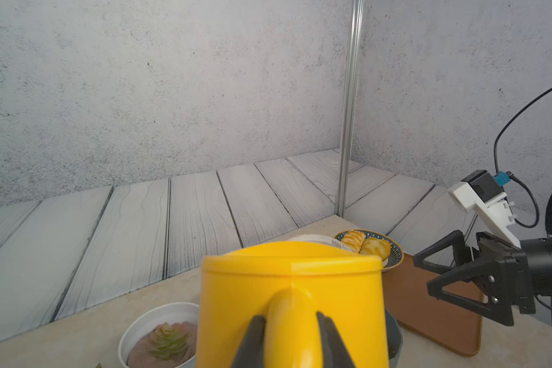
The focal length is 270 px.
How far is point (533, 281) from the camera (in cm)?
29.8
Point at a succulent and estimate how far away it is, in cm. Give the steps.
Pixel: (169, 337)
Edges: (151, 340), (187, 343)
Span in the image = sqrt((187 - 151)^2 + (343 - 340)^2) = 36 px
Actual span: about 5.1 cm
Distance = focal length * actual span / span in the image = 270 * 5.1 / 36 = 38.2 cm
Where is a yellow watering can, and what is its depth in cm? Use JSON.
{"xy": [291, 327], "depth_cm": 6.7}
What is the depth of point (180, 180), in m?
0.691
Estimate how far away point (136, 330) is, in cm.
41.5
